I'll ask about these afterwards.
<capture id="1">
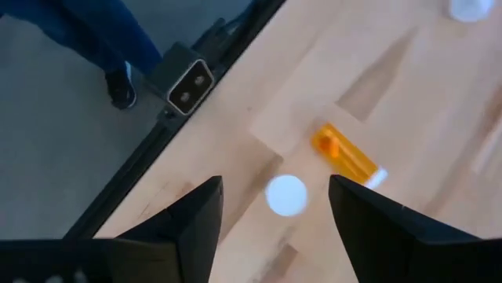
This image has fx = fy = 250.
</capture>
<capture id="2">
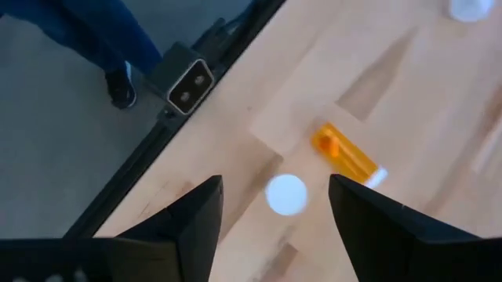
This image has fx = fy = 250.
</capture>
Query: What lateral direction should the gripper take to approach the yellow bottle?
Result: right
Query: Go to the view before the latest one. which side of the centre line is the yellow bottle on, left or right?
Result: right
